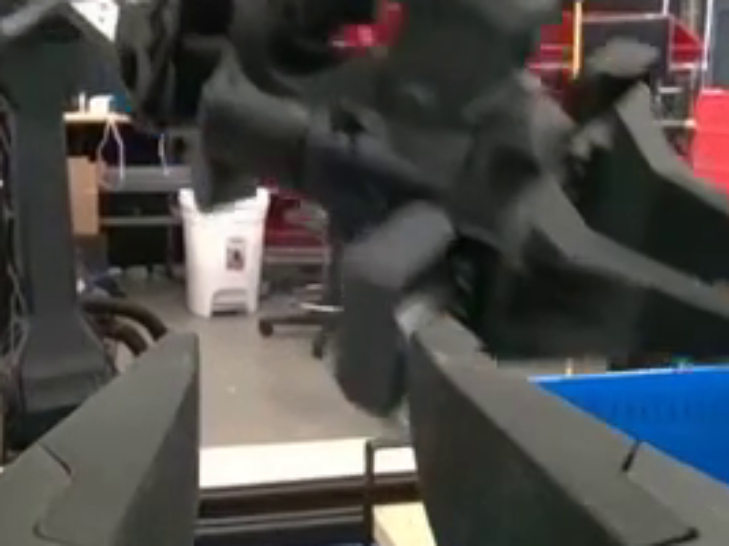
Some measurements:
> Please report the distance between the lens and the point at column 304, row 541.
About 66.6 cm
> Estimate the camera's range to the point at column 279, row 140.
About 32.2 cm
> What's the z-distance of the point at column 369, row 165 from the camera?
About 30.3 cm
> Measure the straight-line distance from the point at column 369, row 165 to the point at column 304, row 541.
About 43.4 cm
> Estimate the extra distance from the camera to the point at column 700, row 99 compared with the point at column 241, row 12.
About 260.4 cm
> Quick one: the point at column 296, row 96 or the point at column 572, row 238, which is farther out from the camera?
The point at column 296, row 96
